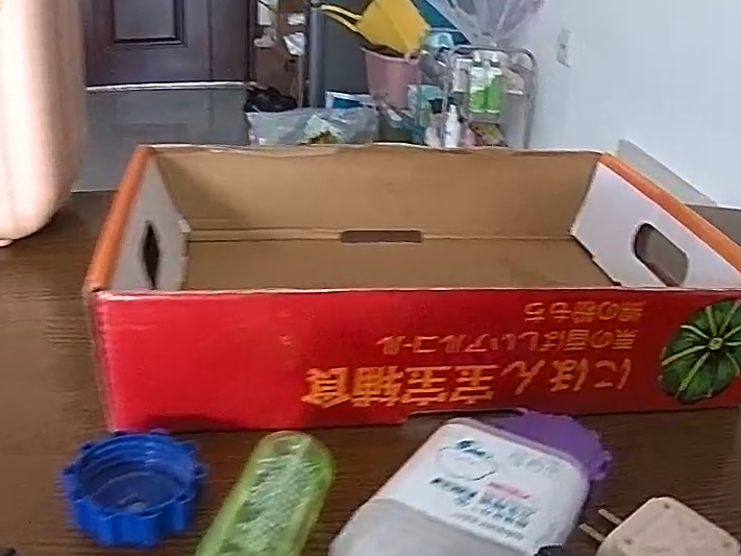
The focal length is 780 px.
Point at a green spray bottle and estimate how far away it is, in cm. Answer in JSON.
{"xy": [253, 555], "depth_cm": 24.0}
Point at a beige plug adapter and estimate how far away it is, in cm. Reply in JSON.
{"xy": [670, 550], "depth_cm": 23.3}
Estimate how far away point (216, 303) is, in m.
0.305
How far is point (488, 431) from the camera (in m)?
0.276
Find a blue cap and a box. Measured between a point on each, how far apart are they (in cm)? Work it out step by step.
Blue cap: pixel (133, 487), depth ~ 29.7 cm
Box: pixel (430, 357), depth ~ 32.6 cm
Difference across the image ~ 13.1 cm
Depth difference = 32.6 - 29.7 = 2.9 cm
Distance = sqrt(difference across the image**2 + depth difference**2) = sqrt(13.1**2 + 2.9**2) = 13.4 cm
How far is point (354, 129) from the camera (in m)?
2.645
